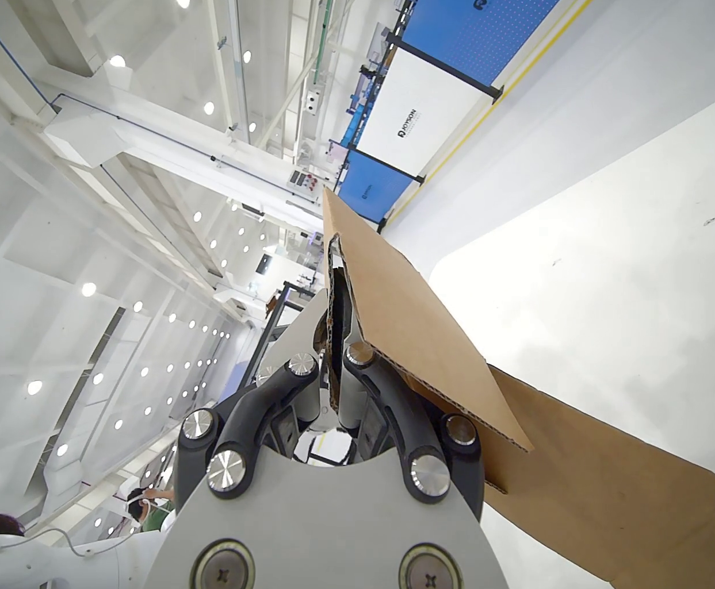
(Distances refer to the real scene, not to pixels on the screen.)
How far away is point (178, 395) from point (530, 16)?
8212 millimetres

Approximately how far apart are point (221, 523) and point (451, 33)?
3.245m

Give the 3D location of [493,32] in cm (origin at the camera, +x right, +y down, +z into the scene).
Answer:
(114.5, -219.3, 211.8)

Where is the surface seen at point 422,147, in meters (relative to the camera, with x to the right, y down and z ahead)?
(0.773, -1.789, 3.310)

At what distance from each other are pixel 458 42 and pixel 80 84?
3544mm

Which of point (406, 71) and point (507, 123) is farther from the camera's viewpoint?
point (406, 71)

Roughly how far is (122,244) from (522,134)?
509.1cm

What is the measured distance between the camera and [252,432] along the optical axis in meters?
0.067

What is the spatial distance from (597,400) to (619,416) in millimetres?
26

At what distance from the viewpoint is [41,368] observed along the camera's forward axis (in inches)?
122.58

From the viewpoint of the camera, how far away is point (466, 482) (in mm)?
63

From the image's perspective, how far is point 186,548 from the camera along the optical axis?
0.047 metres

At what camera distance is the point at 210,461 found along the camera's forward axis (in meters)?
0.066

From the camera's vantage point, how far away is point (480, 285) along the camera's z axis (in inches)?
22.34

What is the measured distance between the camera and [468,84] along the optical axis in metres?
2.575

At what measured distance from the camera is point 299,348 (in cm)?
9.6

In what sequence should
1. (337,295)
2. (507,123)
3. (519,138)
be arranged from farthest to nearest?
(507,123), (519,138), (337,295)

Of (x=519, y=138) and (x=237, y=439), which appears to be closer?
(x=237, y=439)

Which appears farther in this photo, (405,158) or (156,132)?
(405,158)

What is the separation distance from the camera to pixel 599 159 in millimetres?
1263

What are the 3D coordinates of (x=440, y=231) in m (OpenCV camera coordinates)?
(0.787, -0.601, 2.717)

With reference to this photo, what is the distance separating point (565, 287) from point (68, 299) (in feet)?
16.469

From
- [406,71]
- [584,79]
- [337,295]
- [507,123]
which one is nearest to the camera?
[337,295]
